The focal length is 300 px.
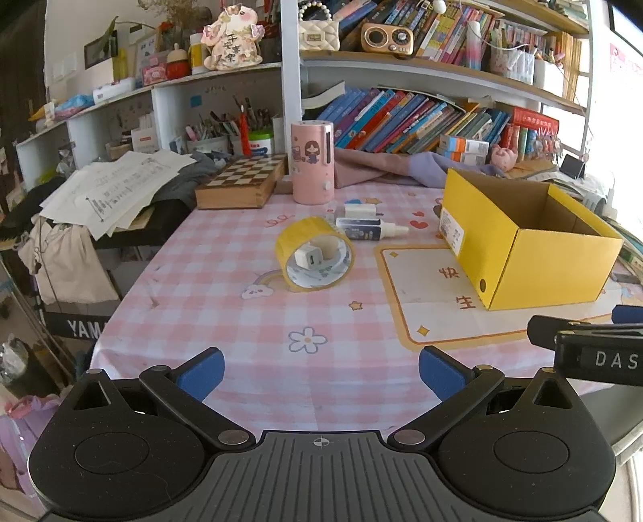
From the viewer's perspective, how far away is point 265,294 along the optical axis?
0.382 metres

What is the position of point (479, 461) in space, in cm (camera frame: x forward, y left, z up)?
(4.7, -3.2, -3.8)

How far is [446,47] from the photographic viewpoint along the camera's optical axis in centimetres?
61.8

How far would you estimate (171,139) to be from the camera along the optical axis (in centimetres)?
82.0

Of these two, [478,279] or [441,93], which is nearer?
[478,279]

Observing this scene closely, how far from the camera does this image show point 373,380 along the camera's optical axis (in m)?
0.296

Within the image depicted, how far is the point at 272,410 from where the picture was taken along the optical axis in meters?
0.323

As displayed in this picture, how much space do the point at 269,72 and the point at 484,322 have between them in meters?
0.996

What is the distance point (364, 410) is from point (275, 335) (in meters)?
0.135

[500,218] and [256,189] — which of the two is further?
[256,189]

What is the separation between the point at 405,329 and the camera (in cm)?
32.9

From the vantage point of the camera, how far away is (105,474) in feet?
0.125

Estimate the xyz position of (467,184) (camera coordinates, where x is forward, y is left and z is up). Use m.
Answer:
(0.391, -0.212, 0.135)

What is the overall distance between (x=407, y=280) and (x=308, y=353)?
7.08 inches

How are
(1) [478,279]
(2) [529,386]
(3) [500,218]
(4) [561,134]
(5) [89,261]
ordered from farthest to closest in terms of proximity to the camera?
1. (4) [561,134]
2. (5) [89,261]
3. (1) [478,279]
4. (3) [500,218]
5. (2) [529,386]

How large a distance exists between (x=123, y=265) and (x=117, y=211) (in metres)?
0.628

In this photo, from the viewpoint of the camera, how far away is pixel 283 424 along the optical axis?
34.1 cm

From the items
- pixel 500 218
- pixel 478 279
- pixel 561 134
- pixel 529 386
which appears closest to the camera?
pixel 529 386

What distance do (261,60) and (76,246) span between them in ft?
2.101

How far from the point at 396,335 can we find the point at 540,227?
44.2cm

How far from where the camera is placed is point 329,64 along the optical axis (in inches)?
28.02

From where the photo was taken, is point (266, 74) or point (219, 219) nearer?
point (219, 219)

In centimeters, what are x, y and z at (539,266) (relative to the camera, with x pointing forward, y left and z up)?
(29.7, -26.2, 1.3)
